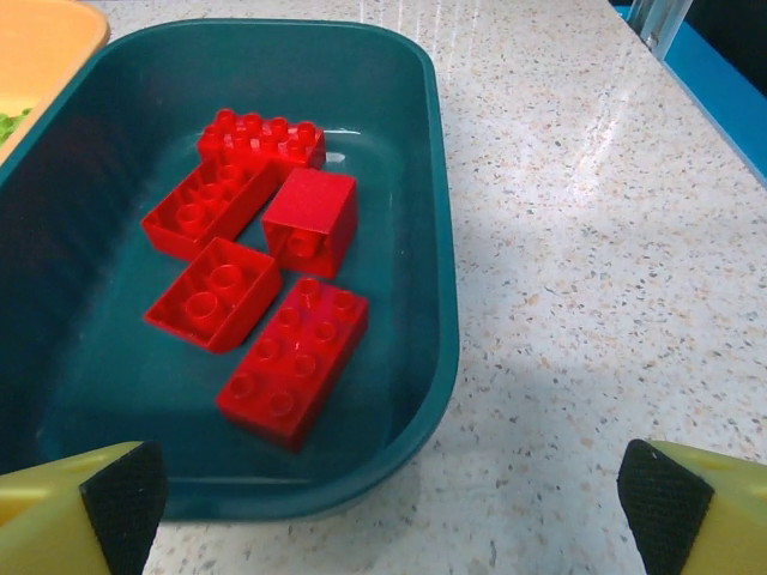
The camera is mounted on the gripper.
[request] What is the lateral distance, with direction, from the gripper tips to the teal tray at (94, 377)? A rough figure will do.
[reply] 12 cm left.
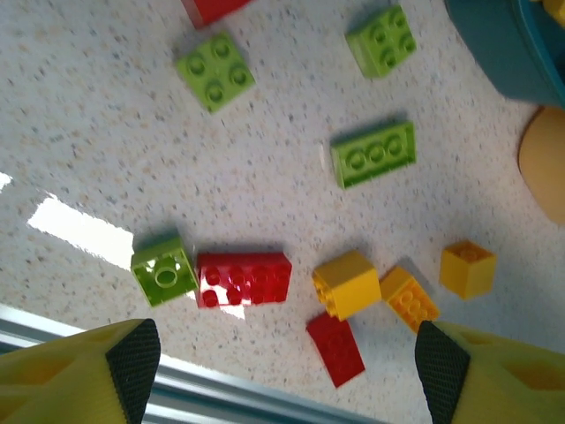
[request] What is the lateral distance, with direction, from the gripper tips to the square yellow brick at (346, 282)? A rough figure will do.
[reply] 4 cm right.
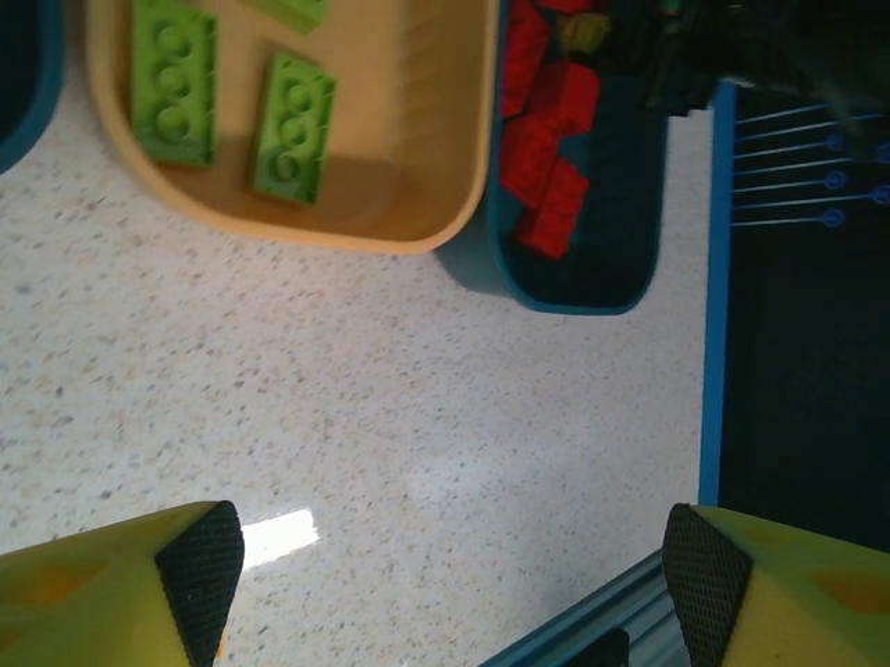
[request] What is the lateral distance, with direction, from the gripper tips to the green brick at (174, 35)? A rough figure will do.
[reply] 12 cm left.
